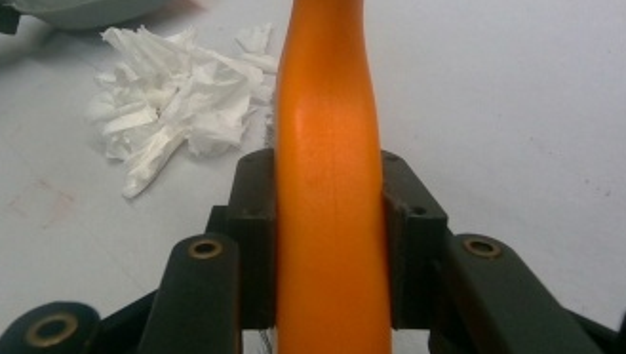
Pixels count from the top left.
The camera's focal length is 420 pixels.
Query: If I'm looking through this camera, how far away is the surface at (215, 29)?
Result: 34.3cm.
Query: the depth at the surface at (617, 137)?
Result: 21.2cm.
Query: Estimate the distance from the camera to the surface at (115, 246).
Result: 21.7cm.
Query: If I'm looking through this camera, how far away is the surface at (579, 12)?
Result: 27.8cm.
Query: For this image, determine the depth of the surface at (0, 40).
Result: 40.2cm.
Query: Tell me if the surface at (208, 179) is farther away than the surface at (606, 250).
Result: Yes.
